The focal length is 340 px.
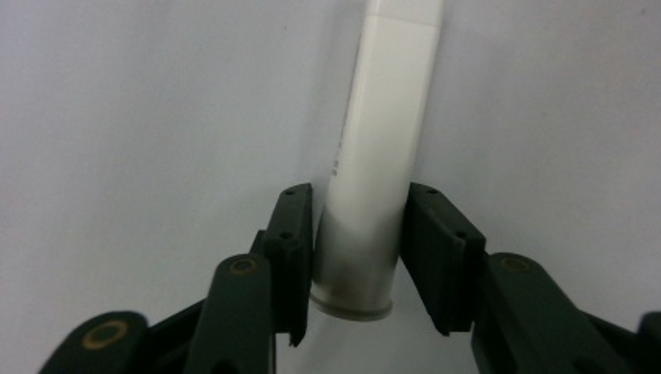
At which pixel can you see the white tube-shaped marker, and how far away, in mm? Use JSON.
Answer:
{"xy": [374, 156], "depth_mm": 78}

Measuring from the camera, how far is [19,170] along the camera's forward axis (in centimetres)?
12.0

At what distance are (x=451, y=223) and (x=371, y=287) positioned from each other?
2.5cm

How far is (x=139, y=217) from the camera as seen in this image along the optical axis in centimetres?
11.9

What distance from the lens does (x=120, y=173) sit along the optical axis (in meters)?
0.117

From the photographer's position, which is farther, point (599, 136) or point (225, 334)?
point (599, 136)

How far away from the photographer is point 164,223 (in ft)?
0.388

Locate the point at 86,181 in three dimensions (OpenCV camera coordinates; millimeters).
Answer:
(-86, -2, 118)

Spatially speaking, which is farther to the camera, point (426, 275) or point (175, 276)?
point (175, 276)

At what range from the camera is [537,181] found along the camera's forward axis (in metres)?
0.105

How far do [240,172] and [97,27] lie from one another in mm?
67

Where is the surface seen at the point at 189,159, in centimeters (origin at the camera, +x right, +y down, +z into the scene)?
(-4.8, -0.9, 11.4)

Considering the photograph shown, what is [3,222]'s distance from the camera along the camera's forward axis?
12.3 centimetres

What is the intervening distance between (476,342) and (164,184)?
10.4 cm

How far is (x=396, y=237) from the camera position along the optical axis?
0.082 meters

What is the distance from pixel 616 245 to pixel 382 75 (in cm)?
9.2

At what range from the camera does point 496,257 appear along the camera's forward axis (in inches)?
2.58

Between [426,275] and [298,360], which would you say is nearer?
[426,275]
